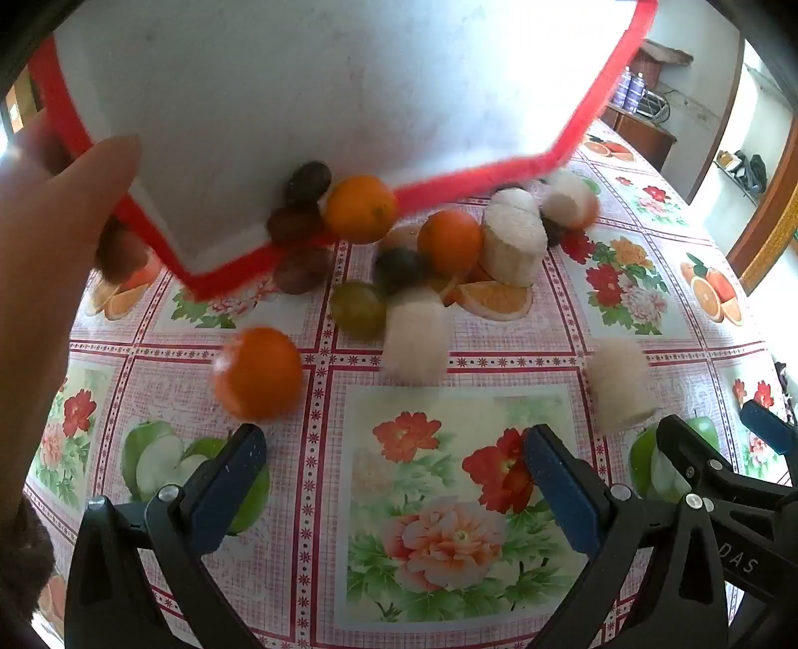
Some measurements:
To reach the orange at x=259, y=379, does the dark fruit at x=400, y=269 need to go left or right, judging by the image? left
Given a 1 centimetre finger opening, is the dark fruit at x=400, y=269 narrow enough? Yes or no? no
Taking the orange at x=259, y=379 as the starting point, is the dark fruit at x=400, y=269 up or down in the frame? up
